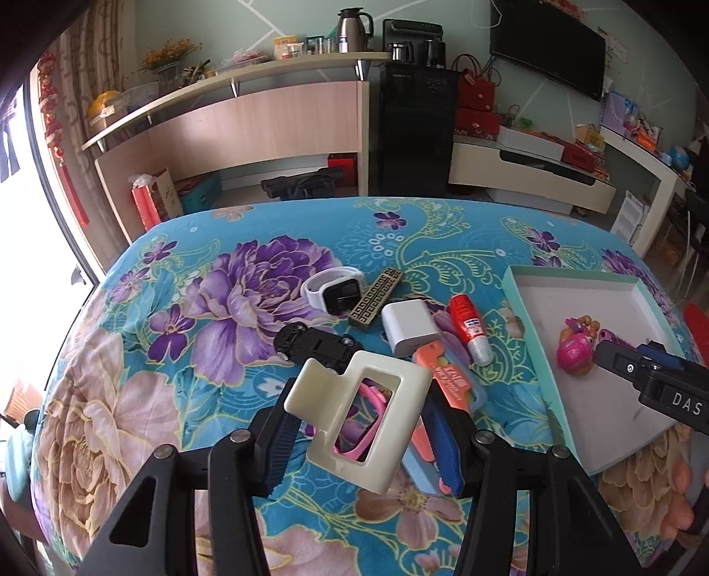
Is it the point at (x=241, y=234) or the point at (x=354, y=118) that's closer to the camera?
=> the point at (x=241, y=234)
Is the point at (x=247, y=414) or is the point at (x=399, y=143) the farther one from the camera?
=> the point at (x=399, y=143)
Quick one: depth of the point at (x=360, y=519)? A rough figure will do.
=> 0.14m
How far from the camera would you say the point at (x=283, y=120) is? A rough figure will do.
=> 1.07m
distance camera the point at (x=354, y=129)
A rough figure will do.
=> 1.14m
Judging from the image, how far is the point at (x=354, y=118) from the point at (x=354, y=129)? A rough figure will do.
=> 0.06m
